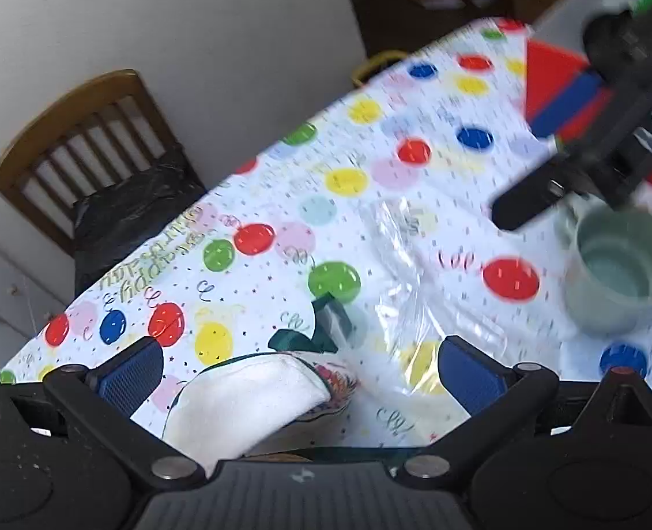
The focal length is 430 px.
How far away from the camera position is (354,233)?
397 millimetres

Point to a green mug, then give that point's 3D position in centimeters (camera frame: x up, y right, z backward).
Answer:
(617, 269), at (-0.7, 23.3, -28.8)

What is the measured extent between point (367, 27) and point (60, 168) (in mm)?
1763

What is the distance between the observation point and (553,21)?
35.7 cm

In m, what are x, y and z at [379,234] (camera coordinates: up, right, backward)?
(0.027, 0.048, -0.389)

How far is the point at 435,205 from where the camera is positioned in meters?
0.39

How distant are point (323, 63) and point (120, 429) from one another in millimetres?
1332

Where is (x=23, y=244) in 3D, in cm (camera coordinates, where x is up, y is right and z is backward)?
(4.1, -77.0, -90.8)

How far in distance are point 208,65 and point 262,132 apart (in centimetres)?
28.7

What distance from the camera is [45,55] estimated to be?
71.3 cm

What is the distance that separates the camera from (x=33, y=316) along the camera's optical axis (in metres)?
0.82

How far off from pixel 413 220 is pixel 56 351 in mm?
407

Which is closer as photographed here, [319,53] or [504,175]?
[504,175]

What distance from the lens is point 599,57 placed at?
0.18 metres

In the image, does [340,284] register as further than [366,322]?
Yes

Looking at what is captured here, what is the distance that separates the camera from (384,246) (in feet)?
1.25

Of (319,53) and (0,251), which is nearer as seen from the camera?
(0,251)

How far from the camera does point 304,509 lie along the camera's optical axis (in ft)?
0.17
